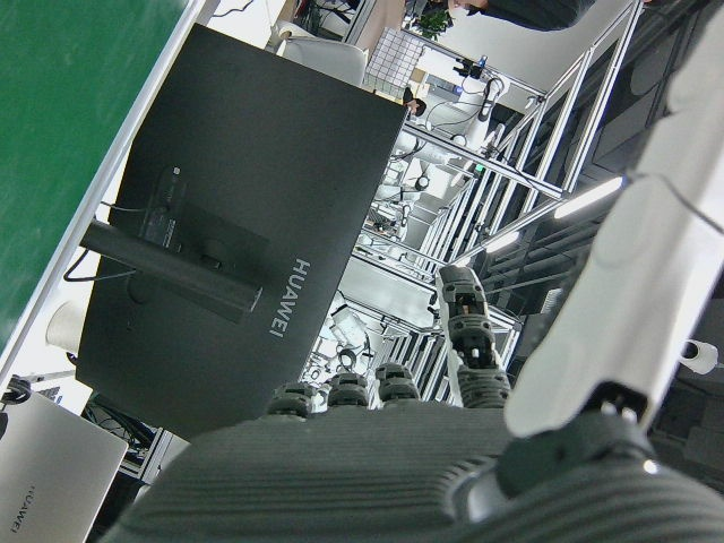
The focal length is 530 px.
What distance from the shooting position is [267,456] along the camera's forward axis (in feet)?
0.28

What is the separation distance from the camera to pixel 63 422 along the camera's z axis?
0.79 m

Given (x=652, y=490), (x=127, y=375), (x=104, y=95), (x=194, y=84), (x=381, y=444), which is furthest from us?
(x=127, y=375)

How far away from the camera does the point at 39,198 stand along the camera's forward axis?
24.4 centimetres

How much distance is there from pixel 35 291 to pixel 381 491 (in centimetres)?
26.5

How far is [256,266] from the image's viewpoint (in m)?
0.66

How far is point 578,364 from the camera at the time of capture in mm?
71

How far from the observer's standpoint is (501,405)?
161mm

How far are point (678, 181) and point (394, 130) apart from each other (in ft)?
1.81

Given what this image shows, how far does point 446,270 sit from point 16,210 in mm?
191

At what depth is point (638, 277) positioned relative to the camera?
69 mm

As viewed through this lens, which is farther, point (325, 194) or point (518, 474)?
point (325, 194)

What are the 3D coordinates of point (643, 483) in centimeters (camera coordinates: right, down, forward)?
(3.3, 2.4, 6.1)

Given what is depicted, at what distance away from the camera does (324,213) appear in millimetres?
632

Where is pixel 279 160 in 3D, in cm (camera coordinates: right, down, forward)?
(-10.0, -13.8, 62.7)

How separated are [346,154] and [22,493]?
701 millimetres

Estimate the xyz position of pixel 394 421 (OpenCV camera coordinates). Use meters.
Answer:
(0.006, 0.026, 0.095)

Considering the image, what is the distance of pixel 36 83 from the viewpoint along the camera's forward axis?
21.0 centimetres

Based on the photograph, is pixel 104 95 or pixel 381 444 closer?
pixel 381 444

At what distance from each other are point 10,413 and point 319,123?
622 mm

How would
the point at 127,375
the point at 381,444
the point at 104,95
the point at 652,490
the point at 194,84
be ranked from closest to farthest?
the point at 652,490 < the point at 381,444 < the point at 104,95 < the point at 194,84 < the point at 127,375

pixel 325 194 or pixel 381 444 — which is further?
pixel 325 194

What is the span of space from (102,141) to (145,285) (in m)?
0.45
